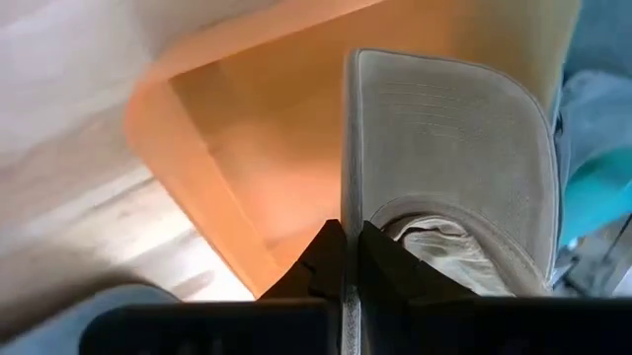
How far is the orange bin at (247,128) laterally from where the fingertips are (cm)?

5.5 cm left or so.

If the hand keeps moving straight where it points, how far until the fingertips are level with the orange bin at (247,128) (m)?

0.091 m.

